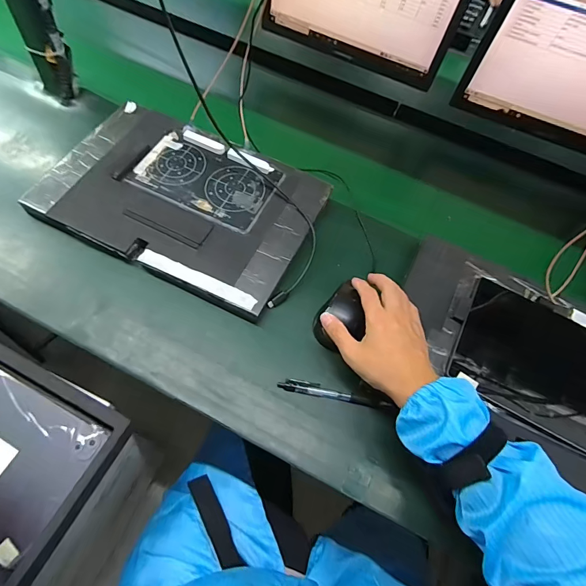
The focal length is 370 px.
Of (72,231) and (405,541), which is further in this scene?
(405,541)

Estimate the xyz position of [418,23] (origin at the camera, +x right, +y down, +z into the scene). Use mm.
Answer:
(216, -464, 637)

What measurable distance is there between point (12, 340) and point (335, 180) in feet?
3.088

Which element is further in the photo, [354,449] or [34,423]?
[34,423]

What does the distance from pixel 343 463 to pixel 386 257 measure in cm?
30.2

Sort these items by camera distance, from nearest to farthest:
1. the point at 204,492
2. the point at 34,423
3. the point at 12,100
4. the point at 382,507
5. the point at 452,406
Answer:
1. the point at 452,406
2. the point at 382,507
3. the point at 34,423
4. the point at 204,492
5. the point at 12,100

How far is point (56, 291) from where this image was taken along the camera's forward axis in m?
0.479

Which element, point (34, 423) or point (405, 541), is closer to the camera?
point (34, 423)

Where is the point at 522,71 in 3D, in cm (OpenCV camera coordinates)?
(38.3, -37.0, 62.2)

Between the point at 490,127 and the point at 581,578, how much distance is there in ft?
2.501

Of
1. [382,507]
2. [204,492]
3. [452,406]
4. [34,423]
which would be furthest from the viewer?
[204,492]

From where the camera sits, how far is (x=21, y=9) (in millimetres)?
524

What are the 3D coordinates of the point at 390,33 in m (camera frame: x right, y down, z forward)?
(0.176, -0.468, 0.664)

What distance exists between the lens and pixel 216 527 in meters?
0.512

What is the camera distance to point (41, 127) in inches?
24.04

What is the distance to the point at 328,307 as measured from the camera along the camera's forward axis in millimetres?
493

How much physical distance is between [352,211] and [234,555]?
53.0 cm

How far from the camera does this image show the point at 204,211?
20.99 inches

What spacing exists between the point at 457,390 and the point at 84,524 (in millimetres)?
680

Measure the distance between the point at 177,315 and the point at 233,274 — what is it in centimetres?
9.1

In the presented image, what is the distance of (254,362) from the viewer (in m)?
0.466

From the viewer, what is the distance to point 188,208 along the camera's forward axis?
0.531 metres

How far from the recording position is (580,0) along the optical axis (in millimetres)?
531
